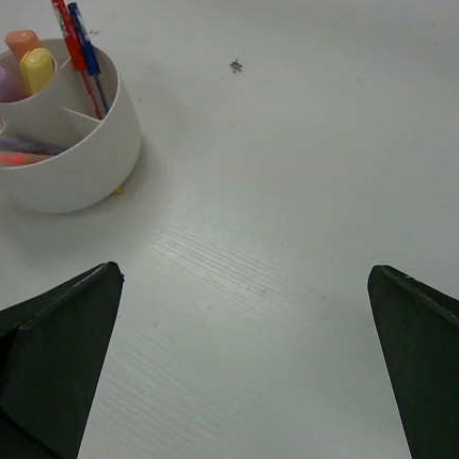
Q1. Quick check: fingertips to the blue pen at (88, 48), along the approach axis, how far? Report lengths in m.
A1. 0.269 meters along the approach axis.

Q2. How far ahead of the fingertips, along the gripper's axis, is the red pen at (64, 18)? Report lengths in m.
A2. About 0.273 meters along the axis.

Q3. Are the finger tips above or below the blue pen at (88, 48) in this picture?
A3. In the picture, the finger tips are below the blue pen at (88, 48).

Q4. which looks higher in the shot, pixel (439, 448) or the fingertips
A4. In the shot, the fingertips appear higher than pixel (439, 448).

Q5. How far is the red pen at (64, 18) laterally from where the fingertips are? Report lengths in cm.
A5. 15.2 centimeters to the left to line up with the red pen at (64, 18).

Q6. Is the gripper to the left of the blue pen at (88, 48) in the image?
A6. no

